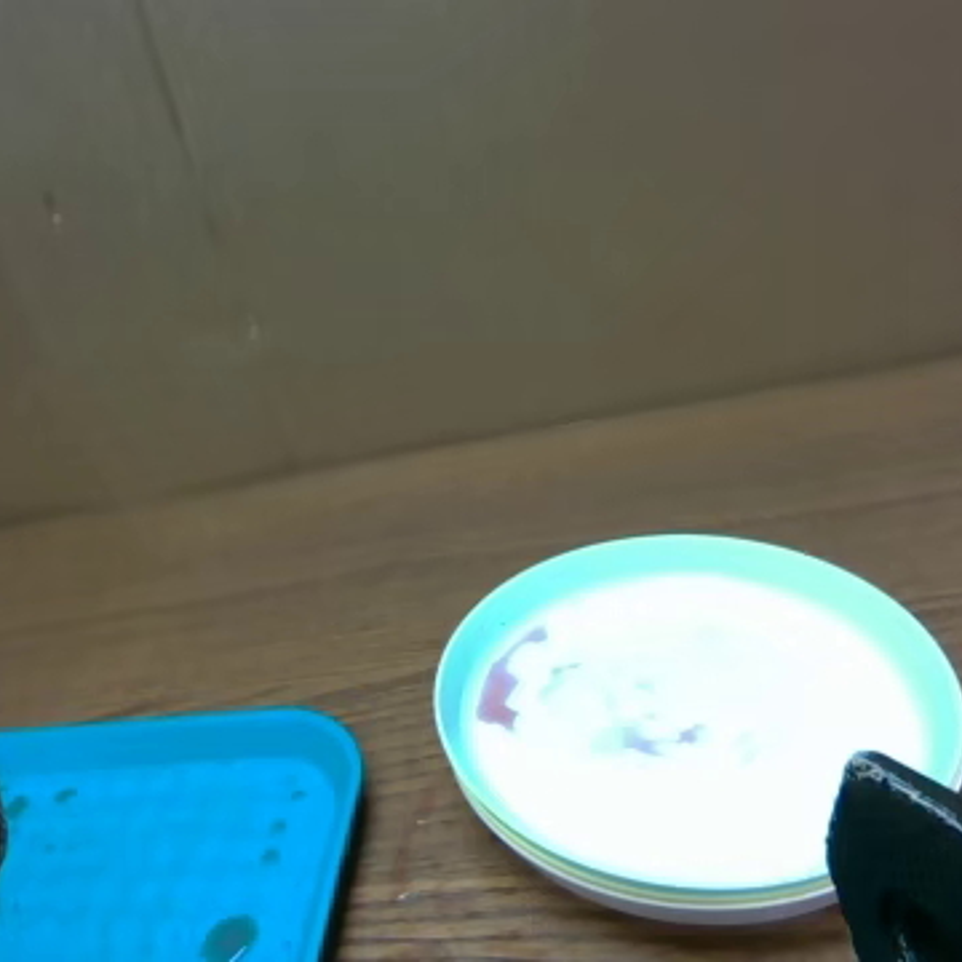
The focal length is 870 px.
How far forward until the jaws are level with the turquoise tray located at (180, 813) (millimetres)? Around 195 mm
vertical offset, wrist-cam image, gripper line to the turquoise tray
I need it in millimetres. Down 204 mm
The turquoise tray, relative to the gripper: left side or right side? Left
